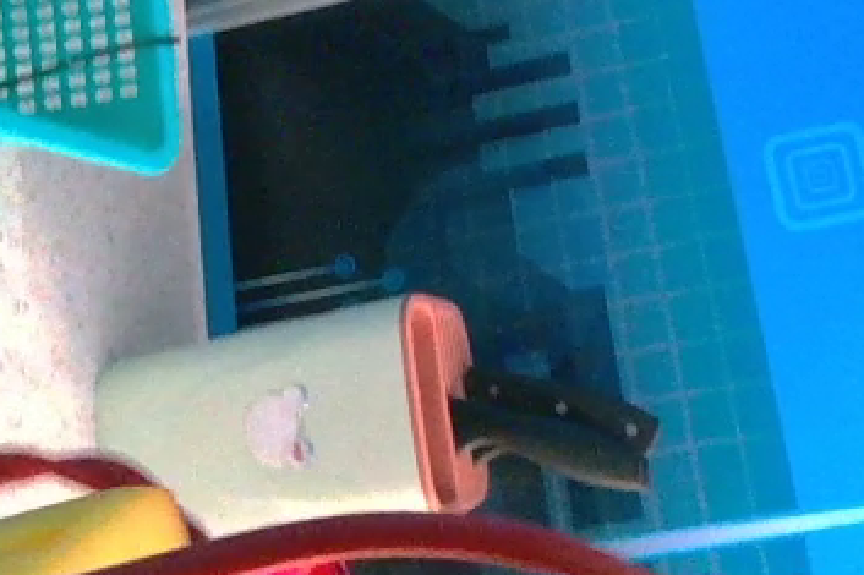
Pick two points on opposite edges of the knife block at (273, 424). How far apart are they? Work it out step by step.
Real span ≈ 20.7 cm
Edge pixels: (101, 447), (446, 401)
Span in pixels = √((446 − 101)² + (447 − 401)²) = 348 px
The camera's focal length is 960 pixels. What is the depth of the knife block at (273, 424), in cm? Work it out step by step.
Distance = focal length × real span ÷ span in pixels = 960 × 20.7 ÷ 348 = 57.1 cm
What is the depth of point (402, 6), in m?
0.815
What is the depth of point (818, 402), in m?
0.689
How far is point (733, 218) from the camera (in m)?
0.728
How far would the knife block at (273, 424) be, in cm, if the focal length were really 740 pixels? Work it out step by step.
Distance = focal length × real span ÷ span in pixels = 740 × 20.7 ÷ 348 = 44.0 cm
